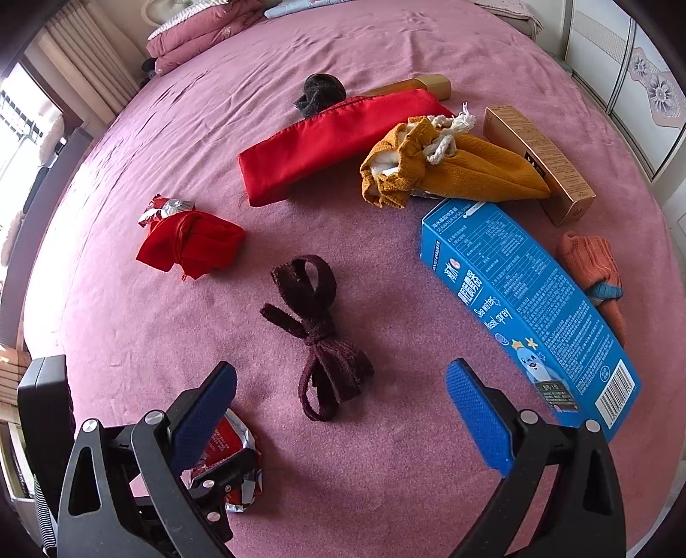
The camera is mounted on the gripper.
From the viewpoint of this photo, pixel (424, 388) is 14.9 cm away.
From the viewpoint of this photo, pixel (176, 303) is 22.2 cm away.
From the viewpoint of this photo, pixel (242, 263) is 21.4 cm away.
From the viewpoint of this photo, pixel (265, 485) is 14.7 cm away.
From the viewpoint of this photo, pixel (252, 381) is 18.2 cm away.
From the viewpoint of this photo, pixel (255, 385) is 18.0 cm away.
